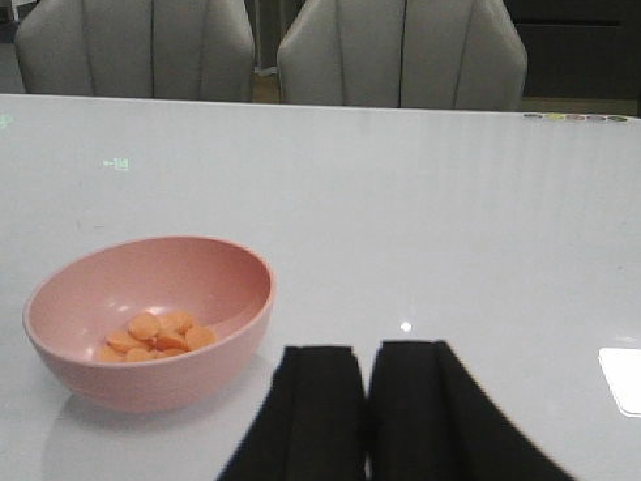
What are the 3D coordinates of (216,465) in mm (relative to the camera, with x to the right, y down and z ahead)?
(-52, 113, 333)

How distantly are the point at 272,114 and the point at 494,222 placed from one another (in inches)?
15.90

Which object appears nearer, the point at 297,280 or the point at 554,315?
the point at 554,315

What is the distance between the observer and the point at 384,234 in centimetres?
55.7

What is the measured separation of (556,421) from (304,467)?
1.041 ft

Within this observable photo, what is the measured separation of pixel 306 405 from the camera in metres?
0.093

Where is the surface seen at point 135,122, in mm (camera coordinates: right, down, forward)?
(-237, -152, 835)

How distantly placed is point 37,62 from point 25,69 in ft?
0.099

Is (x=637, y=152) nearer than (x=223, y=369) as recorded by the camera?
No

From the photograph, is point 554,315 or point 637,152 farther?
point 637,152

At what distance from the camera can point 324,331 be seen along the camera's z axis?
431 mm

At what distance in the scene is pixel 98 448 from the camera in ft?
1.129

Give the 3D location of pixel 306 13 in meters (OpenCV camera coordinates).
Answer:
(-0.028, -0.440, 1.238)

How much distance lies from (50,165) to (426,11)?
0.836m

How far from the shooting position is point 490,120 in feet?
2.796

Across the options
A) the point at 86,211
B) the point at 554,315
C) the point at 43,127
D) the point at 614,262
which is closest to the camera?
the point at 554,315

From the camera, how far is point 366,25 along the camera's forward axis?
1.270 meters

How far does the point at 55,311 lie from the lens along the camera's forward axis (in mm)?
363

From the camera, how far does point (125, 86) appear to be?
1.394 m

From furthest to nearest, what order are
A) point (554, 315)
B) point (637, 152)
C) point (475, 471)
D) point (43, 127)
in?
1. point (43, 127)
2. point (637, 152)
3. point (554, 315)
4. point (475, 471)

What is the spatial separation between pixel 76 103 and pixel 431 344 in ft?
2.938

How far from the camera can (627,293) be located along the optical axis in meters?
0.474
